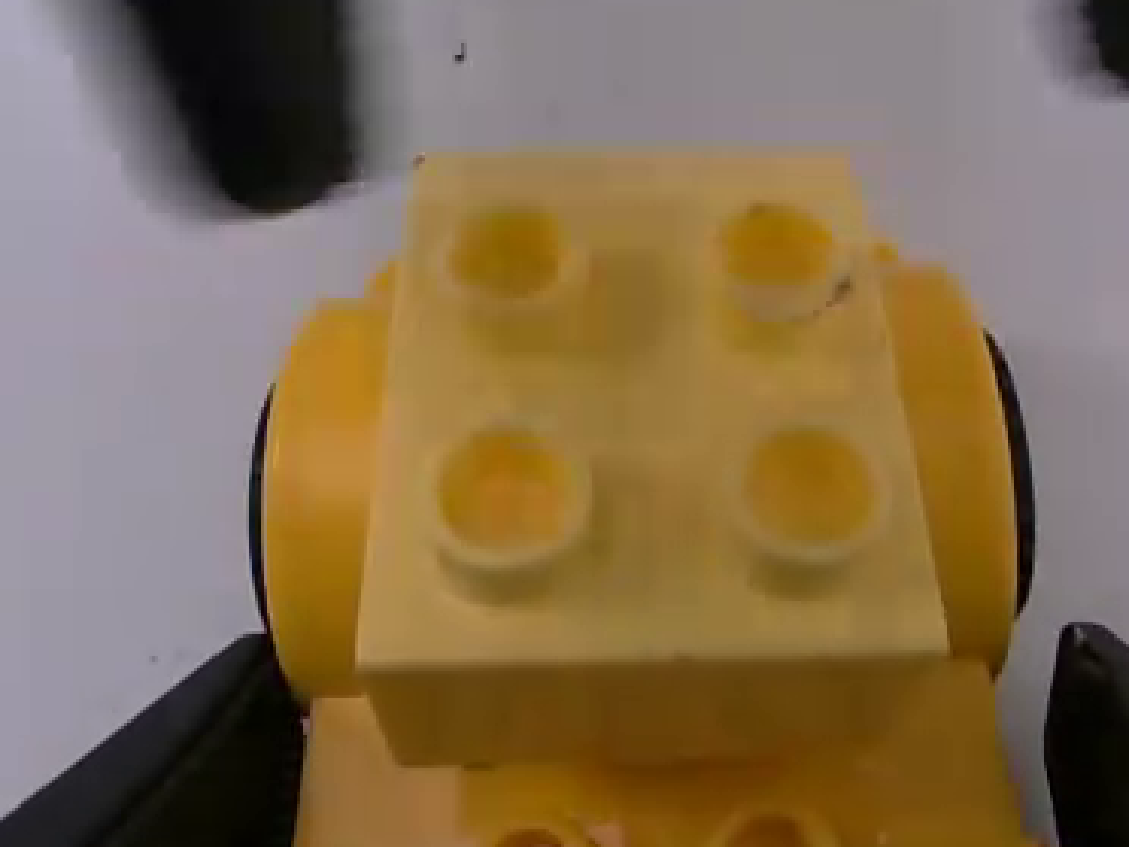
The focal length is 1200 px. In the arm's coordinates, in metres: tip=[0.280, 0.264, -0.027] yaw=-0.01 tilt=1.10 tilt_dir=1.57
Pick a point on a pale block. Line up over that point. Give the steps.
Pale block: at (654, 538)
Going straight down, the gripper lands at: (667, 699)
Error right in the picture ≈ 0.000 m
Error up in the picture ≈ 0.001 m
Picture right, in the arm's axes = (cos(yaw), sin(yaw)) = (cos(-0.01), sin(-0.01)) = (1.000, -0.010)
Picture up, in the arm's axes = (-sin(yaw), cos(yaw)) = (0.010, 1.000)
Move = error right · picture right + error up · picture up = 0.000 · (1.000, -0.010) + 0.001 · (0.010, 1.000) = (0.000, 0.001) m
Target = tip + move = (0.280, 0.264) + (0.000, 0.001) = (0.280, 0.265) m
Distance to move = √(0.000² + 0.001²) = 0.001 m
Lined up before the move (within 0.02 m)? 0.001 < 0.02, so yes
